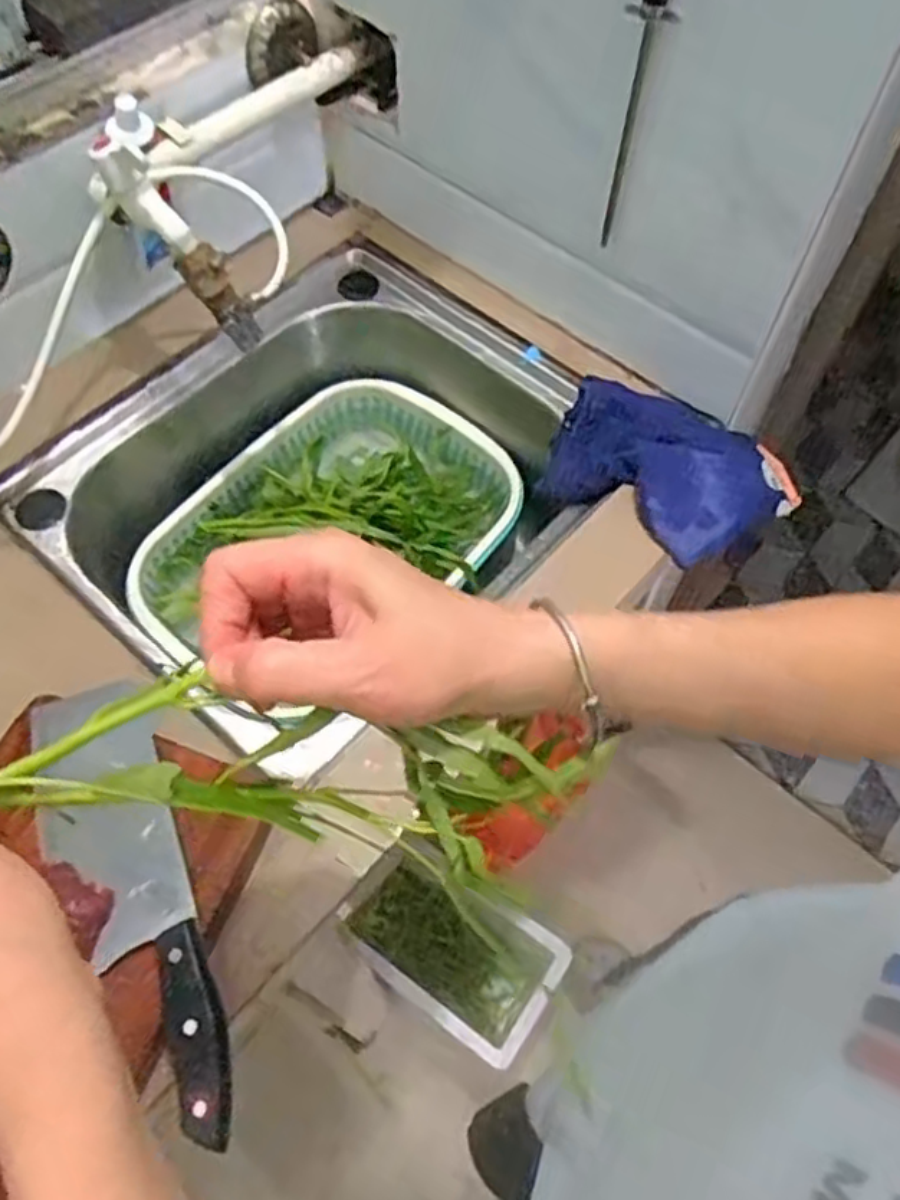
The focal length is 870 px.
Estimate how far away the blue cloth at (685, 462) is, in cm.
70.6
